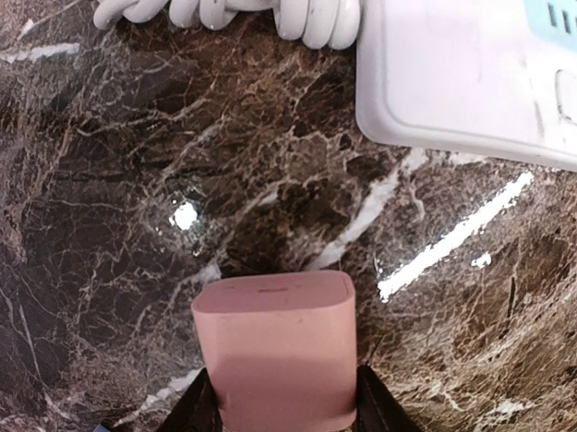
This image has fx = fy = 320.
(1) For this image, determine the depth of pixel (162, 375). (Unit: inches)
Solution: 4.4 in
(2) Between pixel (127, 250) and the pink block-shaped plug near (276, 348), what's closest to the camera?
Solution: the pink block-shaped plug near (276, 348)
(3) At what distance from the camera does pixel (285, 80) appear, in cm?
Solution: 9.2 cm
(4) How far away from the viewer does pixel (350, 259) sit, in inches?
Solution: 3.9 in
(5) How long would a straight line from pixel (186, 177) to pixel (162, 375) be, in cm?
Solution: 8.0 cm
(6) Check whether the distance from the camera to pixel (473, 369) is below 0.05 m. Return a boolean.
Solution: false
